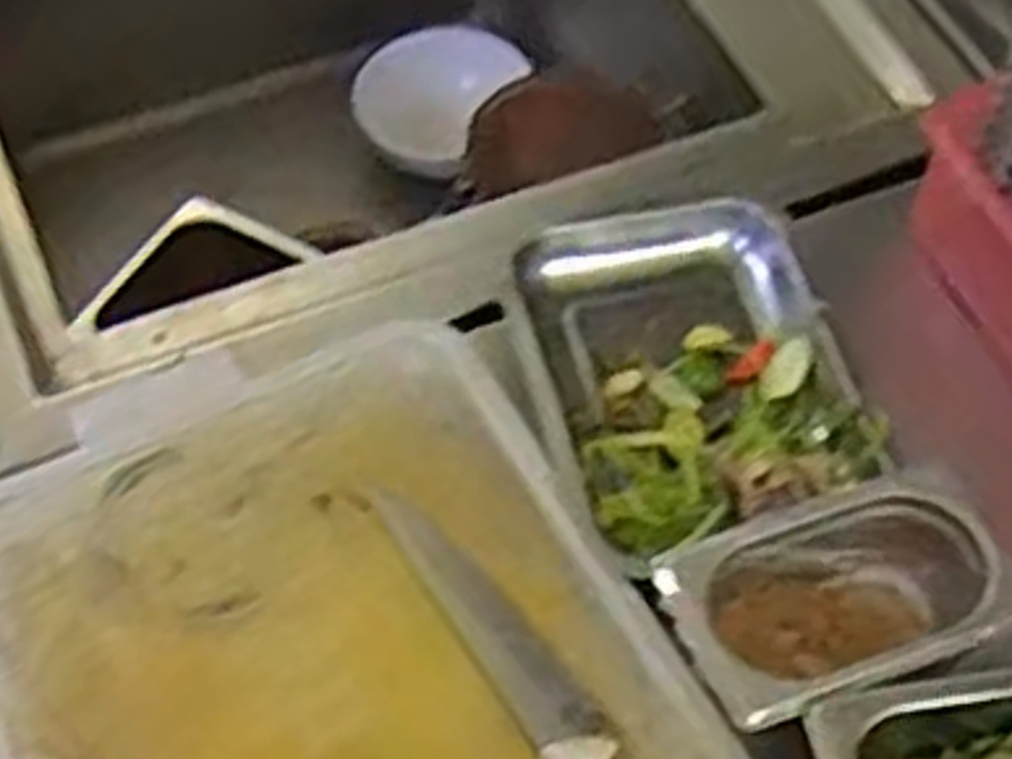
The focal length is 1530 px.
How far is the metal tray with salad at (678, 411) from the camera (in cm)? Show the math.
Opposite edges: (588, 219), (725, 531)
Physical span ≈ 20.1 cm
Span in the image = √((725 - 588)² + (531 - 219)²) = 341 px
Depth = focal length × physical span / span in the image = 1530 × 20.1 / 341 = 90.2 cm
